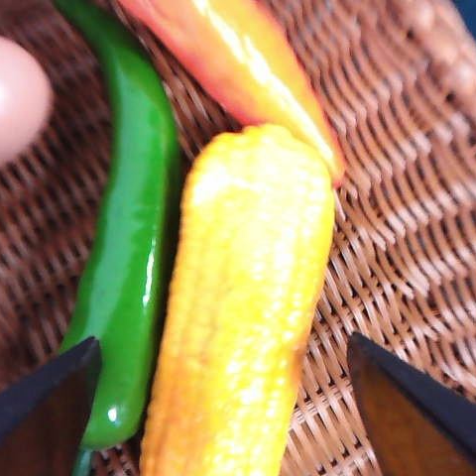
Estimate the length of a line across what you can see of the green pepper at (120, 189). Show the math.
Physical size ≈ 14.0 cm
Endpoints: (118, 21), (124, 440)
Apparent size = √((124 - 118)² + (440 - 21)²) = 419 px
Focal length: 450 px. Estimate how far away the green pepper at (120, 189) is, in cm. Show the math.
Distance = focal length × physical size / apparent size = 450 × 14.0 / 419 = 15.0 cm
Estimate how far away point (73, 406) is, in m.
0.105
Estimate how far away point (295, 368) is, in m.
0.129
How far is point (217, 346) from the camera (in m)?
0.124
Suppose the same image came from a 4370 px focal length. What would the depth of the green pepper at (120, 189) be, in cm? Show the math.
Distance = focal length × physical size / apparent size = 4370 × 14.0 / 419 = 146.0 cm
